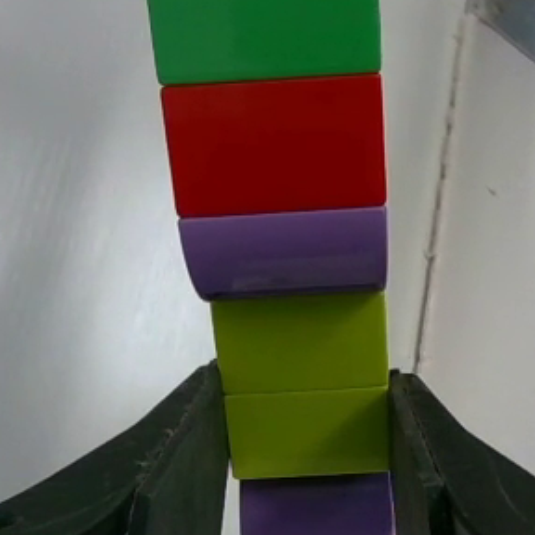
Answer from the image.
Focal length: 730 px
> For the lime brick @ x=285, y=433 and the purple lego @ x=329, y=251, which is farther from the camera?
the lime brick
